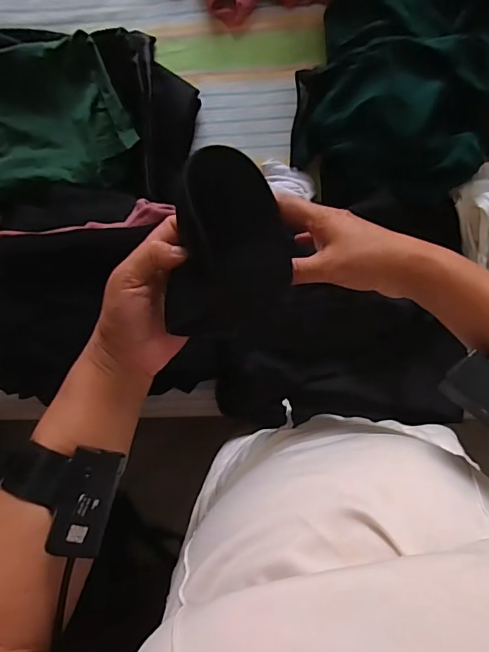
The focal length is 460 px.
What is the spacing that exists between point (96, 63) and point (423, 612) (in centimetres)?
75.7

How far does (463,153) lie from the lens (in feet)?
1.878

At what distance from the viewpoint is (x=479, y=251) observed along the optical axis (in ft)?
1.978

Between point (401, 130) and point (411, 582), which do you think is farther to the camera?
point (401, 130)

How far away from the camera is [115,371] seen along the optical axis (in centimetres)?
35.3

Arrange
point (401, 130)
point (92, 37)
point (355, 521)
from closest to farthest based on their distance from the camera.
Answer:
1. point (355, 521)
2. point (401, 130)
3. point (92, 37)

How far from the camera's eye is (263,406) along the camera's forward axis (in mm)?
635

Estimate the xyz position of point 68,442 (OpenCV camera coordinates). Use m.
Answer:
(-0.124, 0.084, 0.333)

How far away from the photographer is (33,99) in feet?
2.317

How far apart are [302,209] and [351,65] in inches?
13.17

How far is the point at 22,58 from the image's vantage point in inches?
27.25

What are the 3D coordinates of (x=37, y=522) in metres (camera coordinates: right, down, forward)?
(-0.140, 0.136, 0.317)

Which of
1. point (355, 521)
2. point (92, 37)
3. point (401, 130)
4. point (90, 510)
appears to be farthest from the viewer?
point (92, 37)

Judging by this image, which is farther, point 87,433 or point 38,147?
point 38,147

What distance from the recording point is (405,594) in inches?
8.35

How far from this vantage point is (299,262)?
366 mm

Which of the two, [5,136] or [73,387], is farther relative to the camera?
[5,136]

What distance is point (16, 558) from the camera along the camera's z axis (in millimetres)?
306

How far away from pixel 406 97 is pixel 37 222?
0.533 meters

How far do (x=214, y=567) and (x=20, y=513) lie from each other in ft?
0.455

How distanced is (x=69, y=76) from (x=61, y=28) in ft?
0.373

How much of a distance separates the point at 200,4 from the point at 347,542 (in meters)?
0.781

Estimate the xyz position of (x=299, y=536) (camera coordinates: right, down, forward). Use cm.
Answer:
(3.5, 13.2, 27.4)
